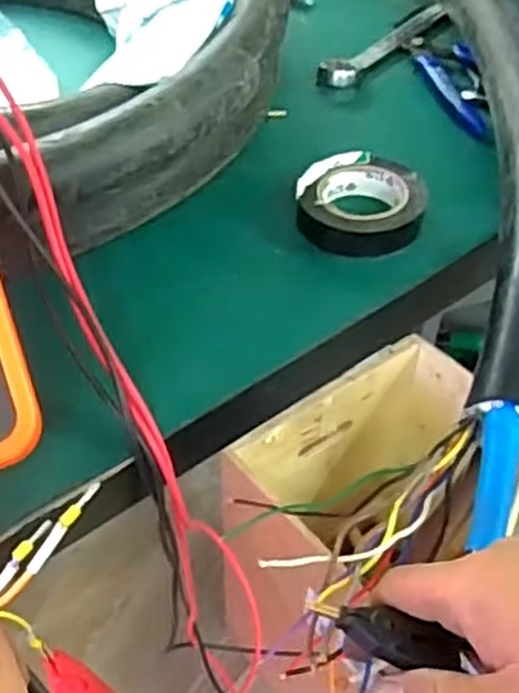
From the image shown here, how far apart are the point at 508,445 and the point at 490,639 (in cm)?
15.1

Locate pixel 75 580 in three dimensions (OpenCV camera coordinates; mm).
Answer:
(-293, 371, 1192)

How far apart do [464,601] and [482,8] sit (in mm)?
443

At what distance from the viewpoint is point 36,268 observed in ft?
1.213

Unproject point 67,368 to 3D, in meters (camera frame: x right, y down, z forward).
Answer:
(-0.092, 0.011, 0.373)

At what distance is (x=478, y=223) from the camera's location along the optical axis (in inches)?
19.56

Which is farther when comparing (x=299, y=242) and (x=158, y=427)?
(x=299, y=242)

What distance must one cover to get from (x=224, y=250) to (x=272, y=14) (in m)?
0.150

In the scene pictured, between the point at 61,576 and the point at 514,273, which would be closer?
the point at 514,273

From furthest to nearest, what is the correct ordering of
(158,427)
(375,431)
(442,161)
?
(375,431) → (442,161) → (158,427)

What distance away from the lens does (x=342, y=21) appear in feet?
2.241

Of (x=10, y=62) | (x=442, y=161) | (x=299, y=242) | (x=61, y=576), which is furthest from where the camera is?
(x=61, y=576)

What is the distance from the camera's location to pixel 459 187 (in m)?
0.521

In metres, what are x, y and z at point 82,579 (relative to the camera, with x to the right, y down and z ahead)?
(-0.282, 0.370, 1.197)

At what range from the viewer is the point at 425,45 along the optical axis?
0.632m

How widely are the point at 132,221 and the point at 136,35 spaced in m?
0.142

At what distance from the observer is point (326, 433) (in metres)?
0.926

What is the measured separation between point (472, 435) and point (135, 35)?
1.086 ft

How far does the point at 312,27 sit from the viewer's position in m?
0.677

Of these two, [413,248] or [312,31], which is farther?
[312,31]

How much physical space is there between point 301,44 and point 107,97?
0.793ft

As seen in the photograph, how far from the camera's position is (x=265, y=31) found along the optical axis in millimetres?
503

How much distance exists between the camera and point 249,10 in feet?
1.671
